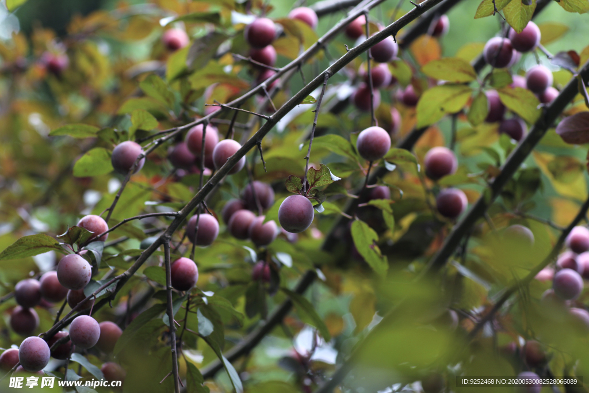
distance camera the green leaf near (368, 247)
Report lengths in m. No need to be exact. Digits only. 0.45
